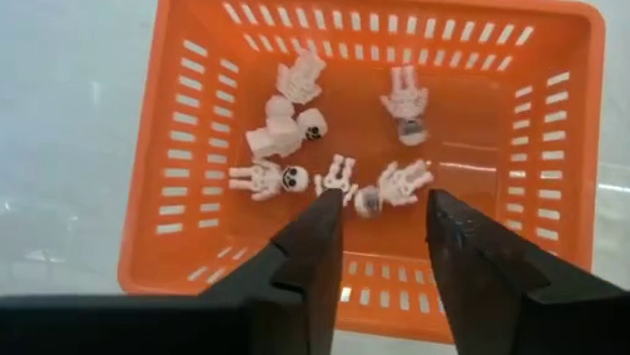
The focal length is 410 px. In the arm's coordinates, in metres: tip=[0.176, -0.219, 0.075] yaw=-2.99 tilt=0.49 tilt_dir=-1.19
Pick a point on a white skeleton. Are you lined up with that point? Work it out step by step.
White skeleton: pixel (267, 178)
Spot straight below the gripper: (398, 205)
Error right in the picture: about -0.058 m
Error up in the picture: about 0.012 m
Picture right, in the arm's axes = (cos(yaw), sin(yaw)) = (cos(-2.99), sin(-2.99)) = (-0.989, -0.151)
Picture up, in the arm's axes = (-sin(yaw), cos(yaw)) = (0.151, -0.989)
Move = error right * picture right + error up * picture up = -0.058 * (-0.989, -0.151) + 0.012 * (0.151, -0.989) = (0.059, -0.003) m
Target = tip + move = (0.176, -0.219) + (0.059, -0.003) = (0.235, -0.222) m
Length of the move = sqrt(0.059^2 + (-0.003)^2) = 0.059 m
Lined up (within 0.02 m)? 0.059 >= 0.02, so no
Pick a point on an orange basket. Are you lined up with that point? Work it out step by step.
Orange basket: pixel (504, 52)
Spot straight below the gripper: (398, 205)
Error right in the picture: about 0.043 m
Error up in the picture: about 0.061 m
Picture right, in the arm's axes = (cos(yaw), sin(yaw)) = (cos(-2.99), sin(-2.99)) = (-0.989, -0.151)
Picture up, in the arm's axes = (-sin(yaw), cos(yaw)) = (0.151, -0.989)
Move = error right * picture right + error up * picture up = 0.043 * (-0.989, -0.151) + 0.061 * (0.151, -0.989) = (-0.033, -0.067) m
Target = tip + move = (0.176, -0.219) + (-0.033, -0.067) = (0.143, -0.286) m
Length of the move = sqrt((-0.033)^2 + (-0.067)^2) = 0.075 m
Lined up (within 0.02 m)? 0.075 >= 0.02, so no
